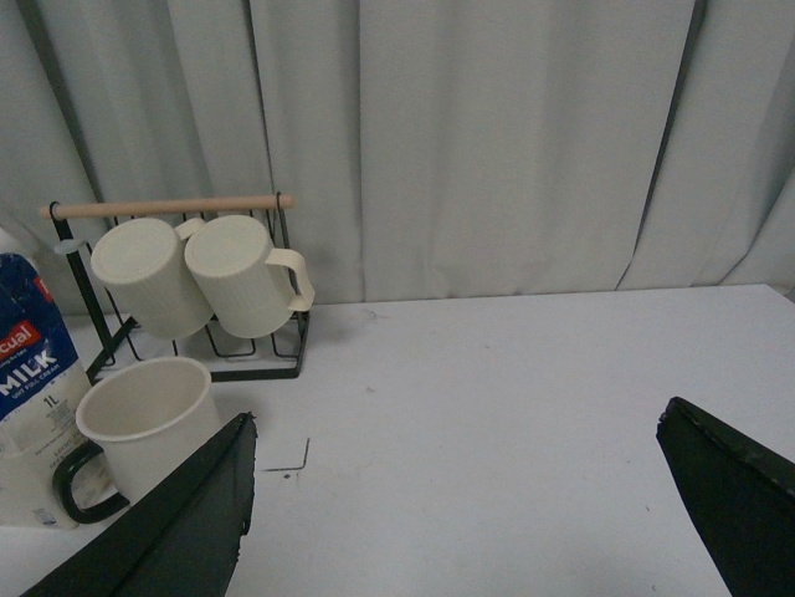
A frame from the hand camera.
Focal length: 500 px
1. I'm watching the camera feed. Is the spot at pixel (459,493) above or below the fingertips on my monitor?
In the image, the spot at pixel (459,493) is below the fingertips.
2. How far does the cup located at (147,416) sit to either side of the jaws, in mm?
About 223 millimeters to the left.
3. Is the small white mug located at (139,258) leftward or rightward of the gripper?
Left, no doubt.
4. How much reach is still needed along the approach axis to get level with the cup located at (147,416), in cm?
Roughly 23.8 centimeters ahead of the tips.
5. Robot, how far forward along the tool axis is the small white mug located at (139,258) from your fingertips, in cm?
That'd be 31.4 centimeters.
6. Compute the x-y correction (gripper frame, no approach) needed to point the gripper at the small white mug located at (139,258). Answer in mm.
Move 234 millimeters to the left and 110 millimeters down.
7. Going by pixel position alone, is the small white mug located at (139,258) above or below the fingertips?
In the image, the small white mug located at (139,258) is above the fingertips.
